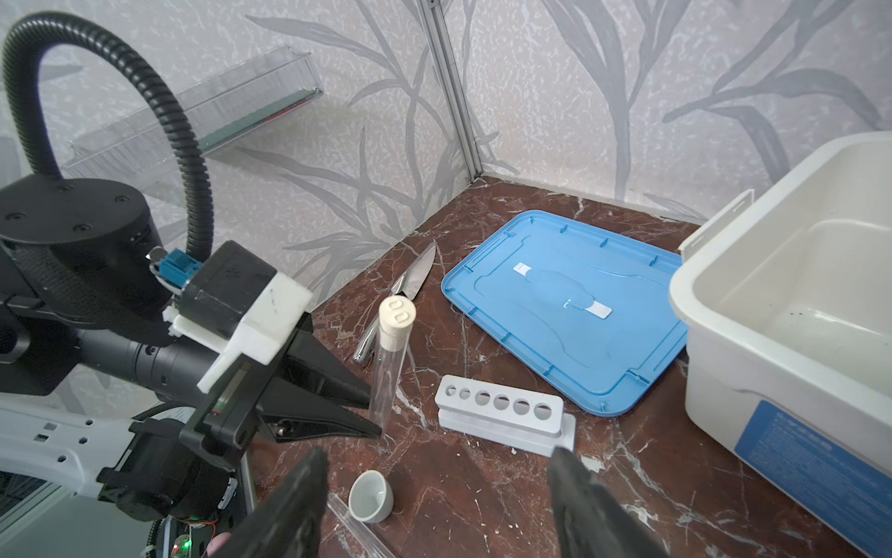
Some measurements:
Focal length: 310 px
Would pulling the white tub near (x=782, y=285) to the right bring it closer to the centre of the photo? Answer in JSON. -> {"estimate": "no"}
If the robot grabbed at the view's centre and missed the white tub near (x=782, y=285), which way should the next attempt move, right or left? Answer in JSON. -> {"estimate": "right"}
